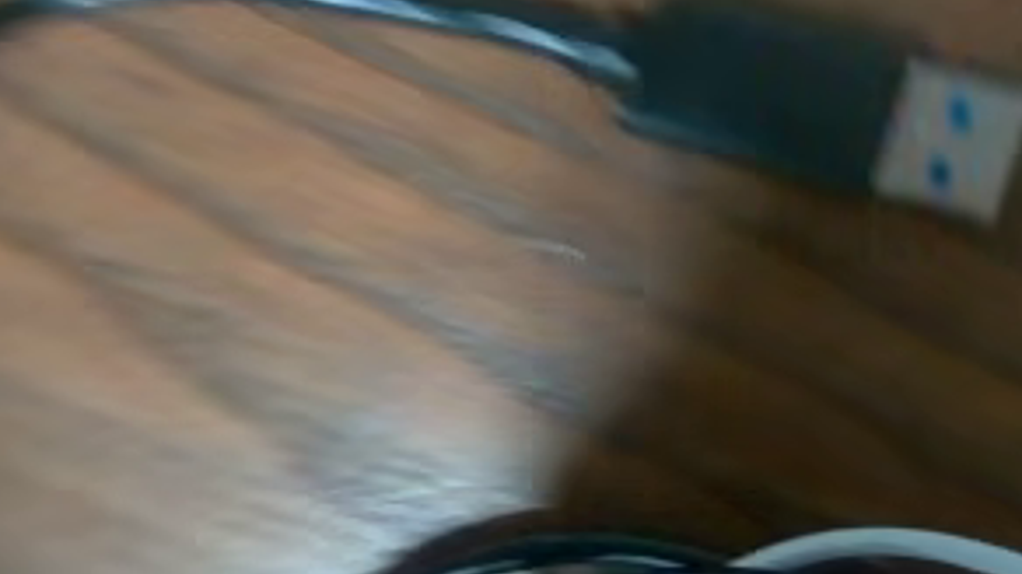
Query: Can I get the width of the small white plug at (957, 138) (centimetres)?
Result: About 1.3 cm.
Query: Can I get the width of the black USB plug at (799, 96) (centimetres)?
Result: About 1.6 cm.
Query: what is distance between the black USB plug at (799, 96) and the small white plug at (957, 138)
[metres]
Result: About 0.017 m.
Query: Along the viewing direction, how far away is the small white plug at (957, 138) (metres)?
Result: About 0.116 m.
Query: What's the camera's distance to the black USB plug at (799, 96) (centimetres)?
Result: About 11.8 cm.
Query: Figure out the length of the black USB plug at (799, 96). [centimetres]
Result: About 4.1 cm.
